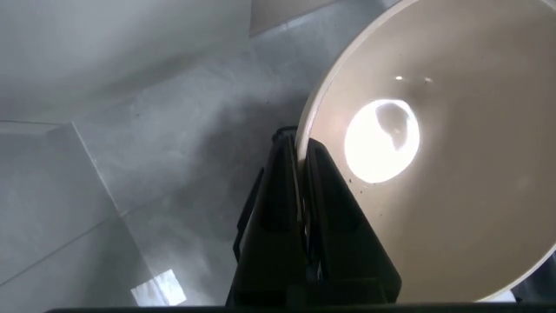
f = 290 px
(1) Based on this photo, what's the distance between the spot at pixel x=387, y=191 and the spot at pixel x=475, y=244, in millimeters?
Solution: 50 mm
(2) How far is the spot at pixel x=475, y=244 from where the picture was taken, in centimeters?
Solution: 14.4 cm
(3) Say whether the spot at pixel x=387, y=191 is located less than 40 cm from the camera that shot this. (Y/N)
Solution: Y
